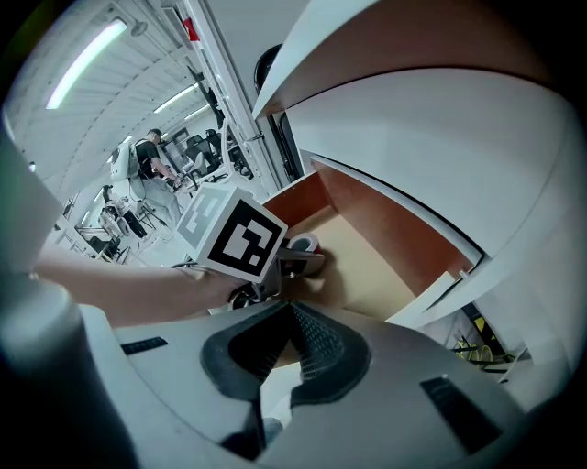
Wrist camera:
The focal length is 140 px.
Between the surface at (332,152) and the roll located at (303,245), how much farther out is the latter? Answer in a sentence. Subtracting the depth of the surface at (332,152) from that of the roll located at (303,245) gives 10.8 cm.
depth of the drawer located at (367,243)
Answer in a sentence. In this image, the depth of the drawer located at (367,243) is roughly 23.5 cm.
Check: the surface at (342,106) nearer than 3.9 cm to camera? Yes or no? no
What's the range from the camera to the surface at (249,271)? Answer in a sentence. The estimated depth of the surface at (249,271) from the camera is 11.3 cm.
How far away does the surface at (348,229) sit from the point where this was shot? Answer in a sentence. The estimated depth of the surface at (348,229) from the camera is 27.1 cm.
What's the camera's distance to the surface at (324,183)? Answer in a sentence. The scene depth at the surface at (324,183) is 28.1 cm.
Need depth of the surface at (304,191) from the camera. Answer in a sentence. The surface at (304,191) sits 29.9 cm from the camera.
